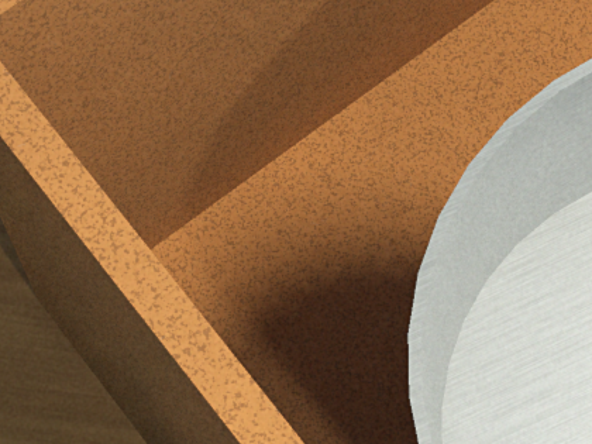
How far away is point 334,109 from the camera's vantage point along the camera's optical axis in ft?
1.92

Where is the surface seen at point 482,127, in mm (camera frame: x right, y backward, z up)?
(69, -592, 35)

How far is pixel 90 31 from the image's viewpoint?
402 millimetres

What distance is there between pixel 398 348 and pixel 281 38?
12.9 centimetres

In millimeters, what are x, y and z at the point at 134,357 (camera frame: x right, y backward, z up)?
(-41, -405, -35)

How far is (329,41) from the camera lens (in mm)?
525

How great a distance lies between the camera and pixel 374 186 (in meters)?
0.58

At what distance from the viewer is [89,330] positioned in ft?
1.53

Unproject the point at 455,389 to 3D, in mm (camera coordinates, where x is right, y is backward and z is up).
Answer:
(46, -461, -48)

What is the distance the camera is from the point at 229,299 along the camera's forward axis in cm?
56.8

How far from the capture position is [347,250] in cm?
57.5

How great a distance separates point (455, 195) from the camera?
38.3cm

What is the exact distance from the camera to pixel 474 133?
591 millimetres
